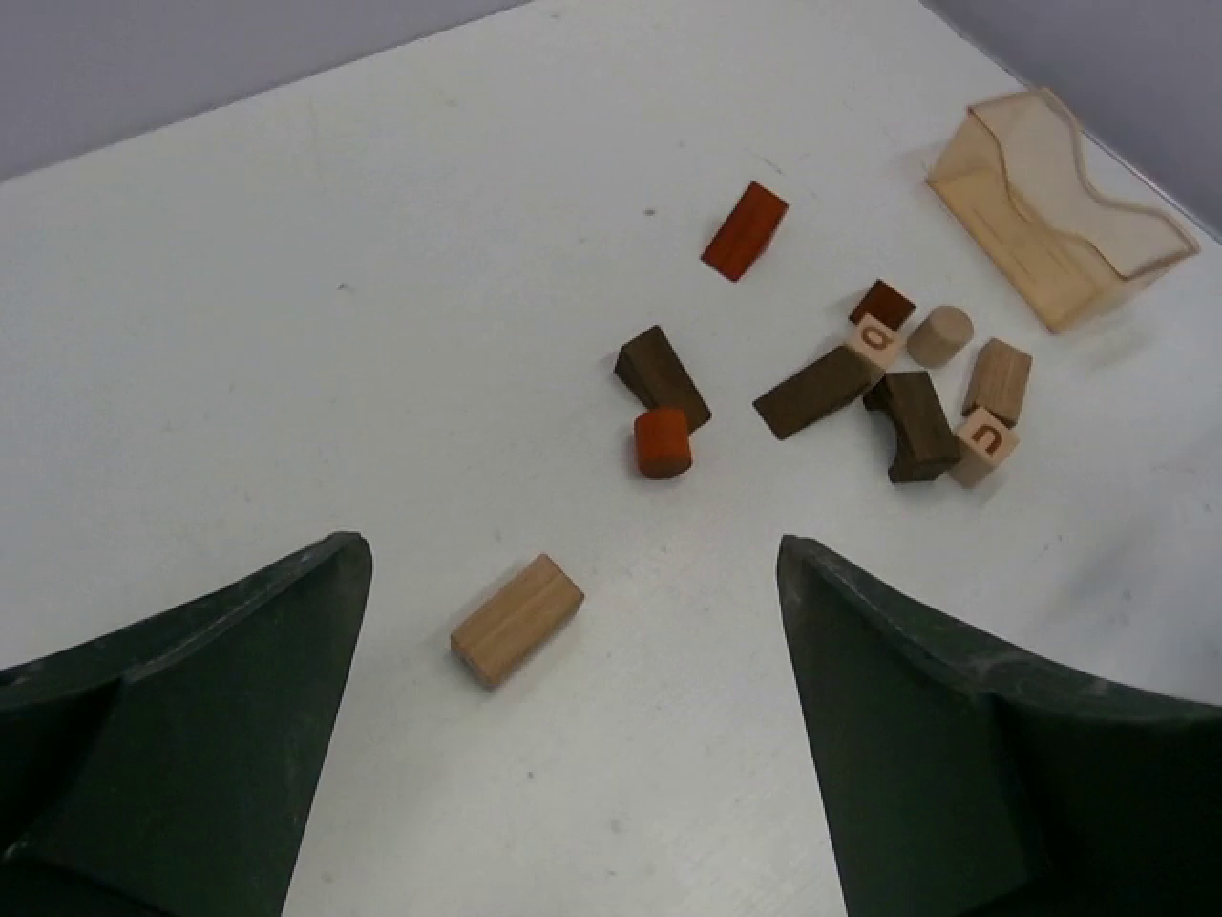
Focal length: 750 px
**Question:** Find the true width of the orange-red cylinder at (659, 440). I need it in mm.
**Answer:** Approximately 30 millimeters.

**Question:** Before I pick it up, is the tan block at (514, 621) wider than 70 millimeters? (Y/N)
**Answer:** N

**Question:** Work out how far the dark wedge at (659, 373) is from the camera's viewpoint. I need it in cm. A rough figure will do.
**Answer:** The camera is 43 centimeters from the dark wedge at (659, 373).

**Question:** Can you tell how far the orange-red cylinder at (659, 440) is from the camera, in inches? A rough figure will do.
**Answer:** The camera is 16 inches from the orange-red cylinder at (659, 440).

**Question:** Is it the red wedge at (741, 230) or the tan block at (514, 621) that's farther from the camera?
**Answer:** That's the red wedge.

